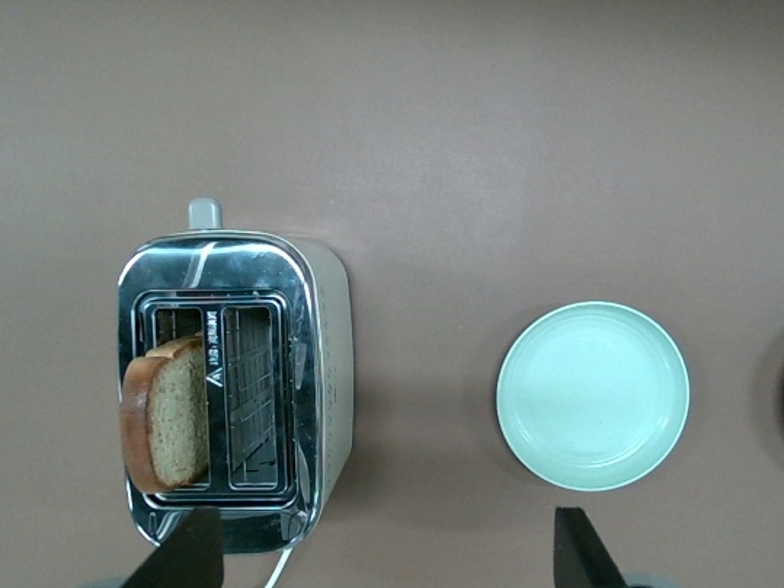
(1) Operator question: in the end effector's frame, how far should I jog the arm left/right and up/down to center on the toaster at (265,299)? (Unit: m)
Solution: Left 0.108 m and up 0.046 m
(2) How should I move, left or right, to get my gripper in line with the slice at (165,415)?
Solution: Left
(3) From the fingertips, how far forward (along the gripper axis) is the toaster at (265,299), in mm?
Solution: Around 253 mm
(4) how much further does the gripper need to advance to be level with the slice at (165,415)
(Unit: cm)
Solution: Around 22.6 cm
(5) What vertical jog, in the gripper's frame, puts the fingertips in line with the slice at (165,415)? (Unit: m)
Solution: Down 0.034 m
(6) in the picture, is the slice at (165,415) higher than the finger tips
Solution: Yes
